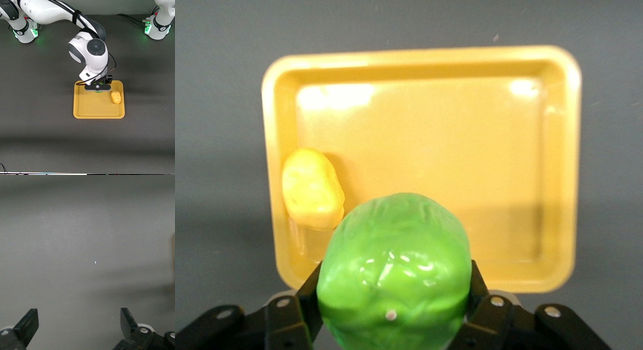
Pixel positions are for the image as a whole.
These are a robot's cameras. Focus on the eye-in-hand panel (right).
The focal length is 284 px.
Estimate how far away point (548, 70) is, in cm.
29.7
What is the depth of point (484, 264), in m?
0.338
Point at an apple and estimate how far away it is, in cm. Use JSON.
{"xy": [394, 270], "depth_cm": 10.4}
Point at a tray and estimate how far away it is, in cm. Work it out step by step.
Position in the image: (467, 147)
Opposite edges: (268, 169), (578, 169)
Size in pixels = 578 − 268 = 310 px
Actual size ≈ 33.1 cm
Depth = focal length × actual size / size in pixels = 284 × 33.1 / 310 = 30.3 cm
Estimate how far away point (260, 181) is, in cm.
33.8
